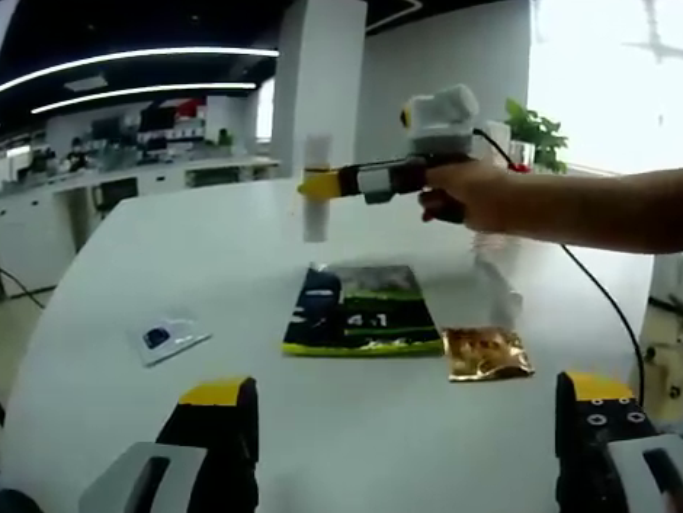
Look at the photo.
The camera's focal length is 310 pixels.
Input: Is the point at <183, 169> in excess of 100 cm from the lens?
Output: Yes.
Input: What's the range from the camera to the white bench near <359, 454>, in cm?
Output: 13.5 cm.
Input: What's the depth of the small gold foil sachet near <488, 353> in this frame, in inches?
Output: 7.8 in.
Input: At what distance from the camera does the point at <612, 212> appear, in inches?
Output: 7.1 in.
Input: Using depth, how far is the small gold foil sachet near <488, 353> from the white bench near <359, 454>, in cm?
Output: 12.2 cm.
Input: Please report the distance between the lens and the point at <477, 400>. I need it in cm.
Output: 16.2 cm.
